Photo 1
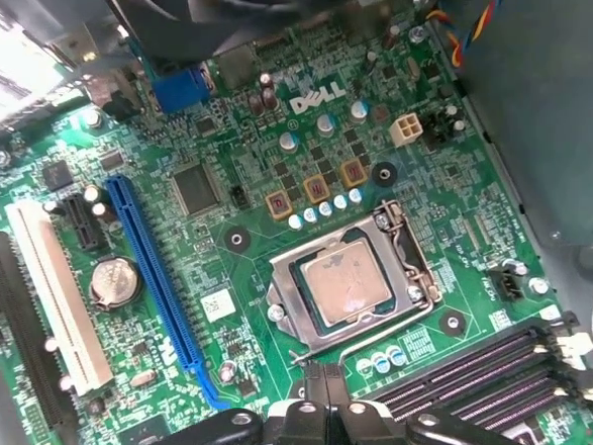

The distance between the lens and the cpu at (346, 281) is 17.8 cm.
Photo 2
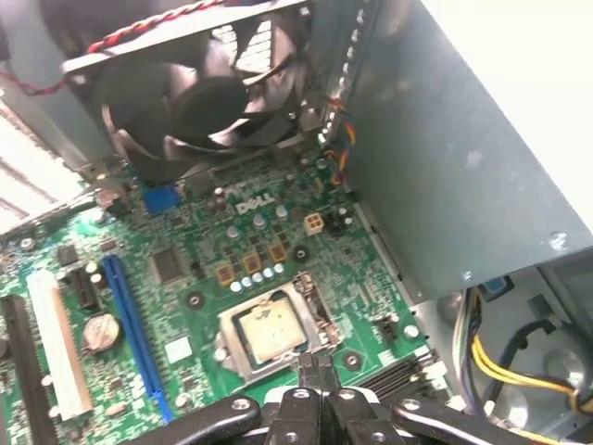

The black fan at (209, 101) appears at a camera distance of 16.1 cm.
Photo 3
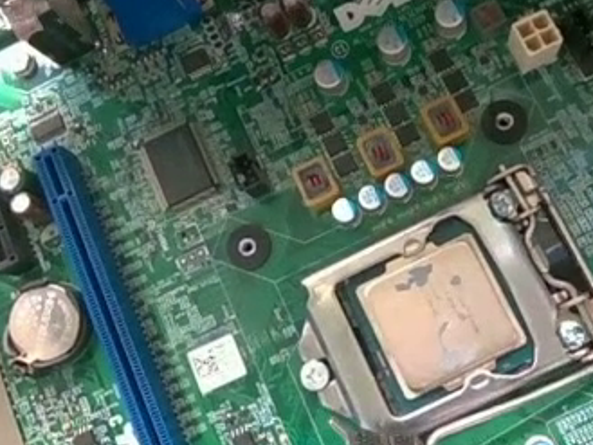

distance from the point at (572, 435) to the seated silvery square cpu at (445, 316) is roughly 4.1 cm
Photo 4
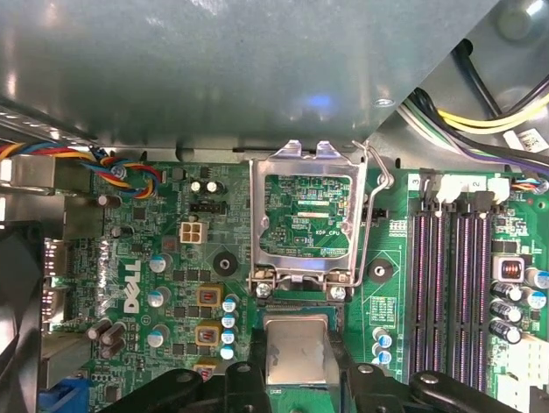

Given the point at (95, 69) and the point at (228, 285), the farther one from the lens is the point at (228, 285).
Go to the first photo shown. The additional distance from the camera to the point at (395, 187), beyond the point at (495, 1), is 5.9 cm.
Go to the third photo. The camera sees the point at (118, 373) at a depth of 18.4 cm.
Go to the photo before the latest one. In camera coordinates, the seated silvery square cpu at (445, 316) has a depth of 17.3 cm.
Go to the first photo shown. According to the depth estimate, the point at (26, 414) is 17.5 cm from the camera.
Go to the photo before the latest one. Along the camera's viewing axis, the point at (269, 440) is 18.3 cm out.
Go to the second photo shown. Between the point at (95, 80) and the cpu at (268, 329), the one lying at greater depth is the cpu at (268, 329).
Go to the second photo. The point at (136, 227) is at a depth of 24.8 cm.
